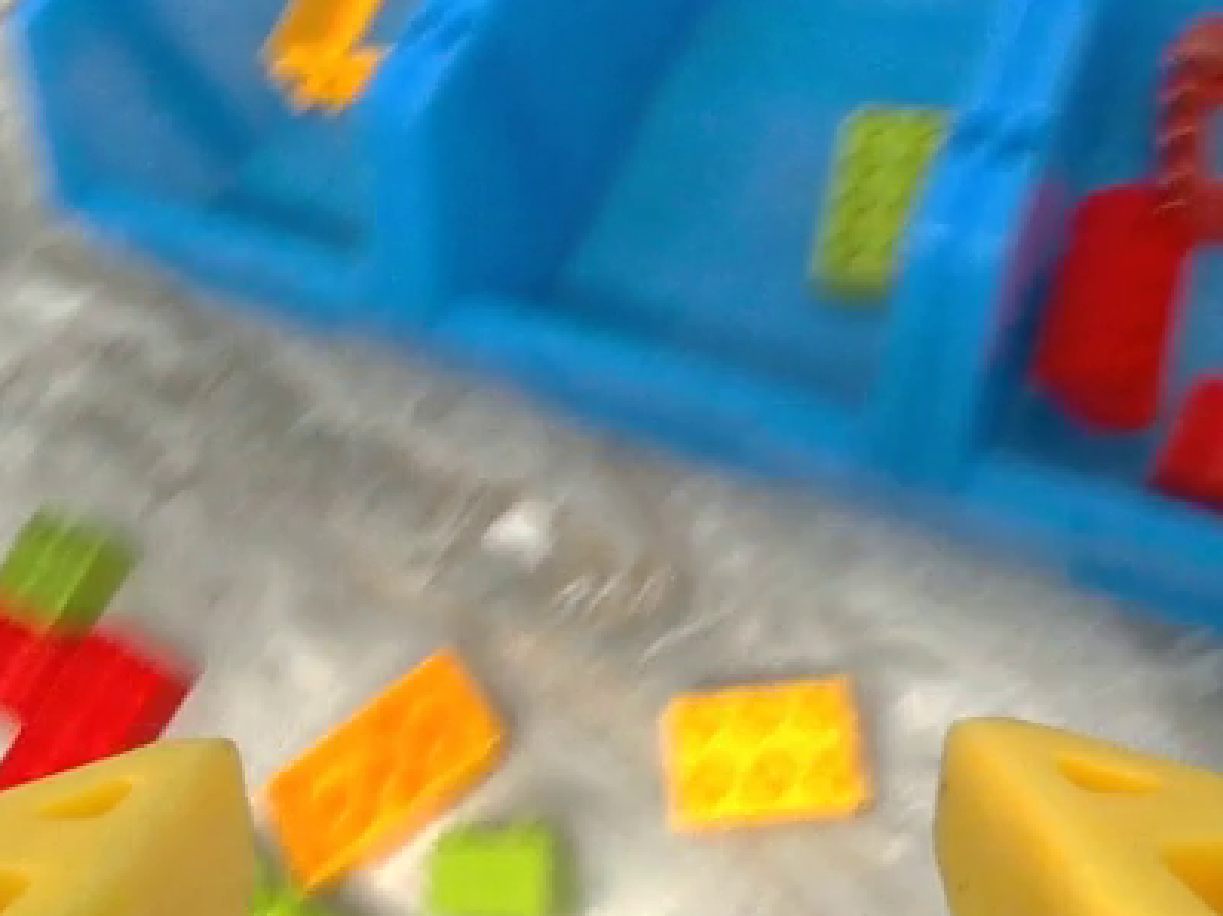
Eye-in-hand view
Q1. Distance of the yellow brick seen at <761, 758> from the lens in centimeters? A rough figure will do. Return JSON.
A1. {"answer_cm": 31}

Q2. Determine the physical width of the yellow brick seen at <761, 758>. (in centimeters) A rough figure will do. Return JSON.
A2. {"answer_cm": 3}

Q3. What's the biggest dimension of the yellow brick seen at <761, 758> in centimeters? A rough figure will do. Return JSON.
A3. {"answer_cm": 5}

